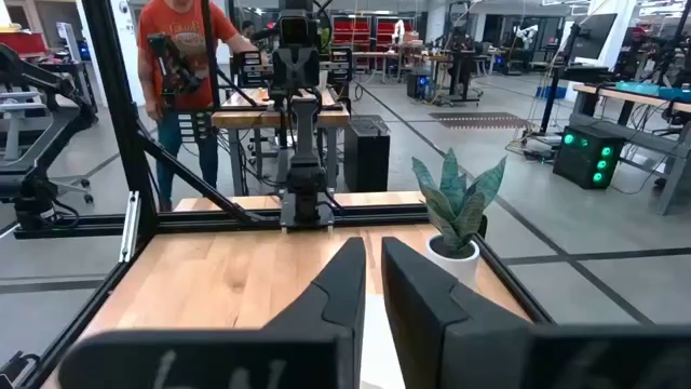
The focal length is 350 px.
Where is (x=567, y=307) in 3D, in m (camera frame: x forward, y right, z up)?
(1.792, 1.157, -0.594)

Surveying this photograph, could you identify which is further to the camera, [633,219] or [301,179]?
[633,219]

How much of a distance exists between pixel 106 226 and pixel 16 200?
0.17 m

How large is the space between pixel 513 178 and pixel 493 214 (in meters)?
0.88

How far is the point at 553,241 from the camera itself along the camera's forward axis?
7.810 ft

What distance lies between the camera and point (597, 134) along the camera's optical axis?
3.12 meters

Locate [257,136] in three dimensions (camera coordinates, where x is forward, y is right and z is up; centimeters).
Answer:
(308.8, -75.8, 49.0)

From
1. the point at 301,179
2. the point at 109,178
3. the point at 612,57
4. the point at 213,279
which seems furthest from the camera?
the point at 612,57

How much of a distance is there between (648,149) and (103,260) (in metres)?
4.19

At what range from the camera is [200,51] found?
1.81 meters

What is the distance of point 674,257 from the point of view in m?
2.21

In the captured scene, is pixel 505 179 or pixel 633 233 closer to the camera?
pixel 633 233

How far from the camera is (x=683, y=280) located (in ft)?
6.60

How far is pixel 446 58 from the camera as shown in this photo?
5535 millimetres

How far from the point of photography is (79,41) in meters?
4.93

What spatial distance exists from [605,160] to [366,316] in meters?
3.56

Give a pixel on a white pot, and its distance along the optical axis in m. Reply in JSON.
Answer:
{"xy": [454, 263], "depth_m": 0.596}

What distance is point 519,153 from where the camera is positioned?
161.26 inches
